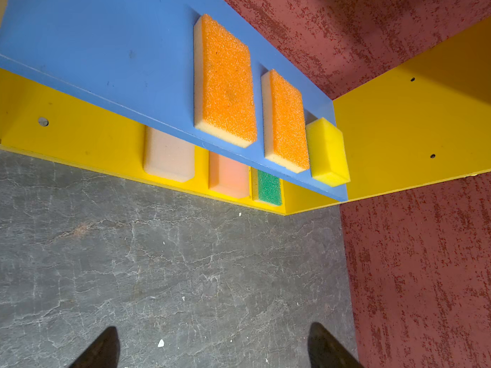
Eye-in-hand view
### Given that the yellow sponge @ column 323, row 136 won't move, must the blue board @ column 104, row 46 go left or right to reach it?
right

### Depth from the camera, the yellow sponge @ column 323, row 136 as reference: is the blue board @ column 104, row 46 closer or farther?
closer

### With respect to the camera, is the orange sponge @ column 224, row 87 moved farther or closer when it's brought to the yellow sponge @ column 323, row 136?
farther

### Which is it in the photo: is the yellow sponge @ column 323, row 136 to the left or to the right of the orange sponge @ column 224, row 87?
right

